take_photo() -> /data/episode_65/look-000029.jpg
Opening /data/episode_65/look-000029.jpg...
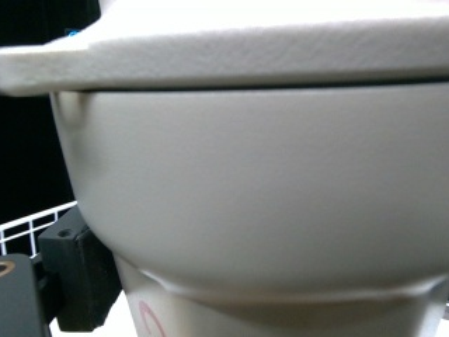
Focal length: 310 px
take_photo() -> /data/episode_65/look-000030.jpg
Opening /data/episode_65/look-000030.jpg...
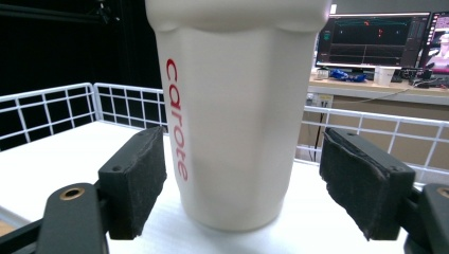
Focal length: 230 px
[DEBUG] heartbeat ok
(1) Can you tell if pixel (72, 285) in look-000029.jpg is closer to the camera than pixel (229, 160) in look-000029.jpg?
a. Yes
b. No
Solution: b
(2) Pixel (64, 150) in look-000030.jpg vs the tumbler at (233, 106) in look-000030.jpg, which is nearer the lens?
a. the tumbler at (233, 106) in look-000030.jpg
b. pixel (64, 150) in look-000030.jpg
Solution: a
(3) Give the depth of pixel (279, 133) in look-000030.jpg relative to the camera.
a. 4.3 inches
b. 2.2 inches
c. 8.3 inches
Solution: a
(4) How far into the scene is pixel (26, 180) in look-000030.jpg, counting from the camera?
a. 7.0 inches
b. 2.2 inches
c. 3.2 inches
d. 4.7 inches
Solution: a
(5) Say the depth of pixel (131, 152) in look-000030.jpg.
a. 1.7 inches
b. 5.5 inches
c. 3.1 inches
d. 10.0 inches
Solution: c
